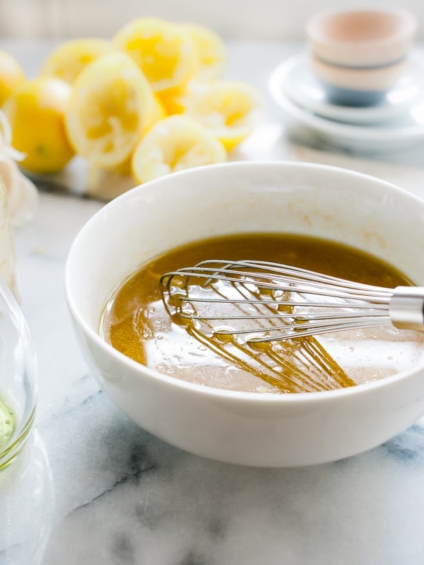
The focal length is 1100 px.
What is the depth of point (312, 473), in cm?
49.0
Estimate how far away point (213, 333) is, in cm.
51.7
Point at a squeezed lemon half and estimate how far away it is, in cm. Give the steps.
Position in the image: (110, 109)
Opposite edges: (96, 164), (124, 53)
Apparent size = √((124 - 96)² + (164 - 53)²) = 114 px
Real size ≈ 6.7 cm
Distance from the camera = focal length · real size / apparent size = 1100 · 6.7 / 114 = 64.6 cm
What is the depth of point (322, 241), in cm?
57.1
